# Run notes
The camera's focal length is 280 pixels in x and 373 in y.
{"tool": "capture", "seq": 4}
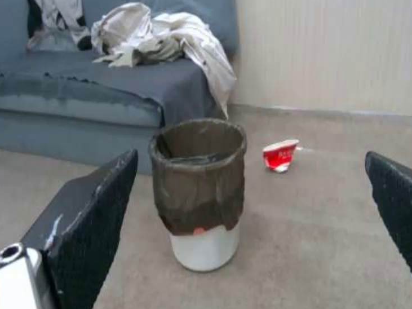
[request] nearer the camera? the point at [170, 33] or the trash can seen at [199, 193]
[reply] The trash can seen at [199, 193]
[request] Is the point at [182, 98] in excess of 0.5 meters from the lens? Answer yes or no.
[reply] Yes
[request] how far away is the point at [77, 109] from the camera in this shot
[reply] Roughly 1.14 meters
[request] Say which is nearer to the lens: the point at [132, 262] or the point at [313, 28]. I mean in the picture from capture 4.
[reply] The point at [132, 262]
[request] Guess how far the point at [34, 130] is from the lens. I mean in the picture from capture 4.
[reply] Roughly 1.31 meters
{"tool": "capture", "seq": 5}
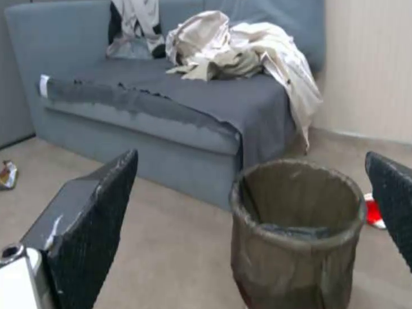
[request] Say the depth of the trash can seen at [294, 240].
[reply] Roughly 0.42 meters
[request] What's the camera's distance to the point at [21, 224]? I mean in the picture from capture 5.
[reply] Roughly 1.00 meters
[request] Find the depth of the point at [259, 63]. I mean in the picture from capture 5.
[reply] Roughly 1.15 meters
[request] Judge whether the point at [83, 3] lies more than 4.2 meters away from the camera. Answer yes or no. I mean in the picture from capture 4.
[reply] No
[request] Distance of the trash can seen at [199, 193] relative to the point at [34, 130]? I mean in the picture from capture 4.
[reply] Roughly 1.04 meters
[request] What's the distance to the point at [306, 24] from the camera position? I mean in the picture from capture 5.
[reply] Roughly 1.23 meters
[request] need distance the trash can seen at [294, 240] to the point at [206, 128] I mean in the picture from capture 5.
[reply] Roughly 0.51 meters
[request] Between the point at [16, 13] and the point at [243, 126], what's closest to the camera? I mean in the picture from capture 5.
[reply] The point at [243, 126]
